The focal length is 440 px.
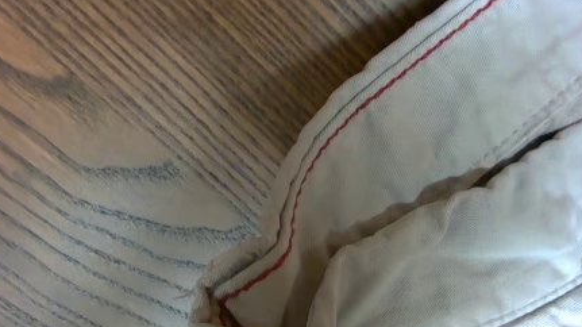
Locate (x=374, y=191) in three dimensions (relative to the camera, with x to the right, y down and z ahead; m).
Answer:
(0.025, 0.009, 0.133)

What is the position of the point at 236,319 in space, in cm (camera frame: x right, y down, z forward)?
(-1.2, 3.5, 9.6)

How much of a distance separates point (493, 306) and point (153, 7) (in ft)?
0.46

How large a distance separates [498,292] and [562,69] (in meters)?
0.07

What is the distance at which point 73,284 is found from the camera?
0.480ft

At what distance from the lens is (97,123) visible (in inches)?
5.25

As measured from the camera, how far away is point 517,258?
0.14 m

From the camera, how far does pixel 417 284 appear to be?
138mm

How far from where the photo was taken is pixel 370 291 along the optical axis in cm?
13.6

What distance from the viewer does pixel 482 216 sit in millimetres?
134

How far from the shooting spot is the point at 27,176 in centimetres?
13.7

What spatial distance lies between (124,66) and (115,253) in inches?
2.38

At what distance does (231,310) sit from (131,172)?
6.2 cm

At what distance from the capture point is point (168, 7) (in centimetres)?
12.6

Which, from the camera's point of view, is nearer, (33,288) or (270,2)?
(270,2)

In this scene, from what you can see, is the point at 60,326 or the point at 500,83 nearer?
the point at 500,83

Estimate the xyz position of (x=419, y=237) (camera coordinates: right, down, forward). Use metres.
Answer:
(0.039, 0.023, 0.134)

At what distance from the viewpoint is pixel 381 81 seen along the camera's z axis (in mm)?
126

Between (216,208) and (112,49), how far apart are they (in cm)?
5.6

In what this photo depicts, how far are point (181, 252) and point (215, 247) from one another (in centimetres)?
1.1
